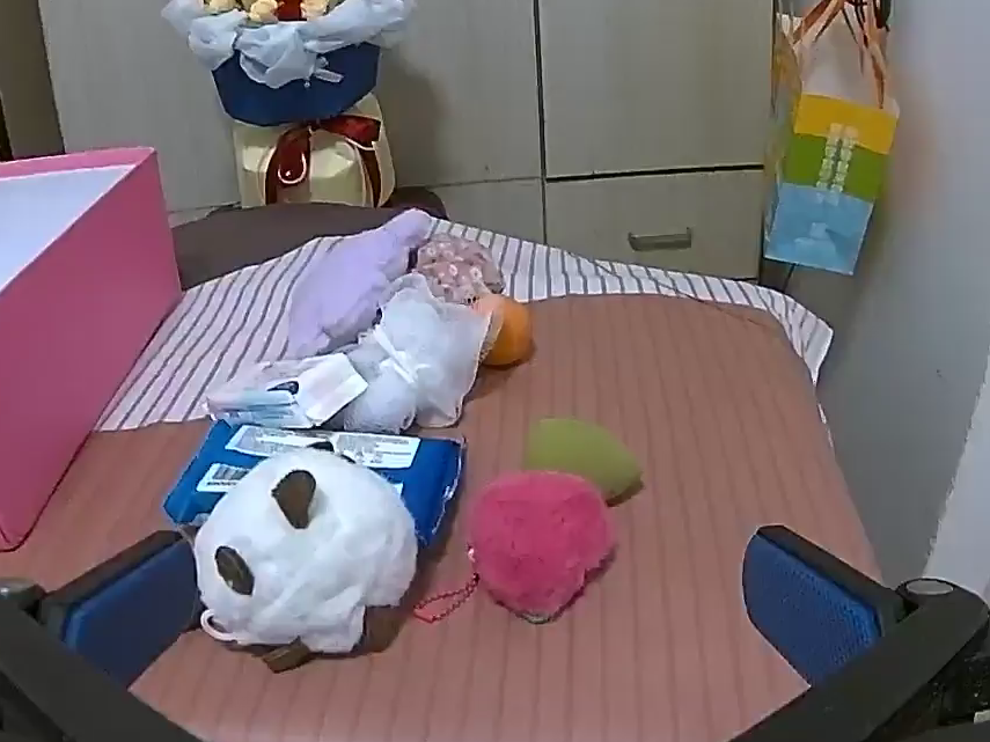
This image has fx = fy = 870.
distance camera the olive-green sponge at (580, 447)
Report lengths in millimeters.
About 368 millimeters
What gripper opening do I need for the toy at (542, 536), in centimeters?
About 5.9 centimeters
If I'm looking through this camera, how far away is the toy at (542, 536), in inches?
About 12.8 inches
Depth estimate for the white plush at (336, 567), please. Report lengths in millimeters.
About 291 millimeters
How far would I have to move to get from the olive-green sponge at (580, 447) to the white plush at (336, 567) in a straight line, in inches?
About 5.0 inches
